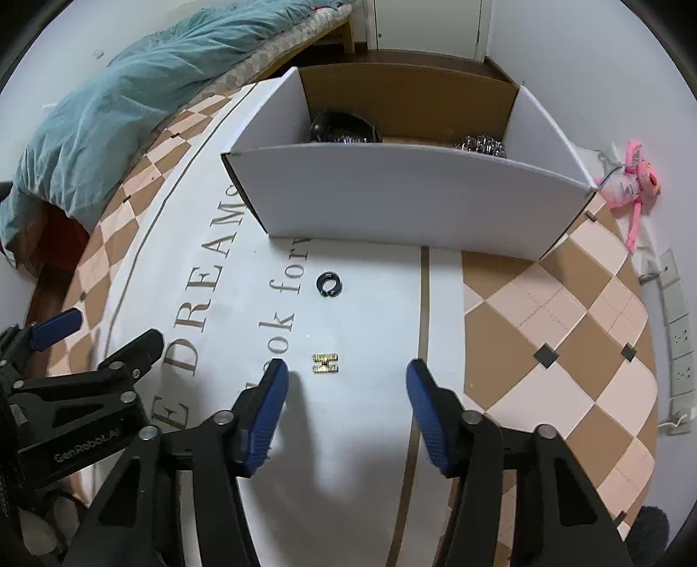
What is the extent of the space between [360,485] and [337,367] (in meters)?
0.06

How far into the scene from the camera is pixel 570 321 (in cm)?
12.2

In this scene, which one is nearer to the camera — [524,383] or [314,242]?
[524,383]

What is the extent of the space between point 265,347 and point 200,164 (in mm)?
202

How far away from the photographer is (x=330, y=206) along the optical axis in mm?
129

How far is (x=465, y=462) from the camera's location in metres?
0.06

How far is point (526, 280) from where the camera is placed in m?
0.14

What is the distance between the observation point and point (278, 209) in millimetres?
135

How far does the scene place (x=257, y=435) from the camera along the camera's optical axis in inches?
2.91

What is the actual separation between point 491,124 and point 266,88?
0.967ft

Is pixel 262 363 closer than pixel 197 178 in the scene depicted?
Yes

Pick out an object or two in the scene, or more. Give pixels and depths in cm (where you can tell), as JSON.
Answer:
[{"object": "silver chain", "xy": [482, 144]}, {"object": "pink plush toy", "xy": [634, 179]}, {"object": "black ring", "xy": [329, 282]}, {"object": "black watch", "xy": [342, 129], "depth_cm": 19.0}, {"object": "open white cardboard box", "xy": [418, 196], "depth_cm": 11.3}]

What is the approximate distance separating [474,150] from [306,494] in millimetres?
253

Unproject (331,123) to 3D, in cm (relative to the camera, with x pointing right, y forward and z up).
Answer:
(-1.1, 17.3, 13.1)

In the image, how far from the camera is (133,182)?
227 millimetres

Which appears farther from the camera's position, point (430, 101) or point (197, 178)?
point (197, 178)

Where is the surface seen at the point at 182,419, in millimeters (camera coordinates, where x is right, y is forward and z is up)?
(-94, 121, -70)

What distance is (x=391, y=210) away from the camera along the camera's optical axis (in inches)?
4.94
